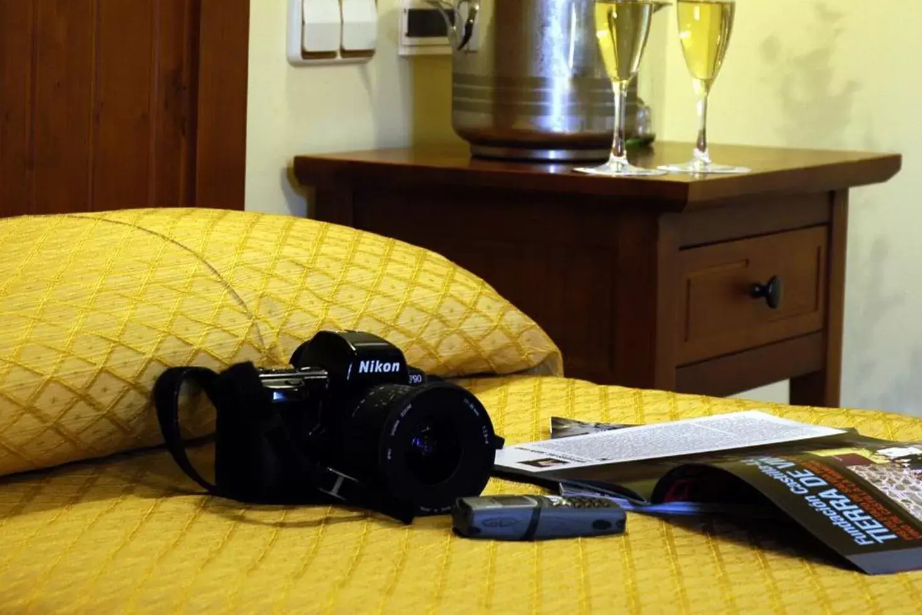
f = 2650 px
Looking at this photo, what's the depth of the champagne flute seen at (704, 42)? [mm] 2309 millimeters
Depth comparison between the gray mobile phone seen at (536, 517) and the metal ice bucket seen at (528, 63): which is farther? the metal ice bucket
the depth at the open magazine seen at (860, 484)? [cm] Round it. 152 centimeters
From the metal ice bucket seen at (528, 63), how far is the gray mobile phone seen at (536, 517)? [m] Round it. 0.91 meters
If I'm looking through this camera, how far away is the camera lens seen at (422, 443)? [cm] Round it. 155 centimeters
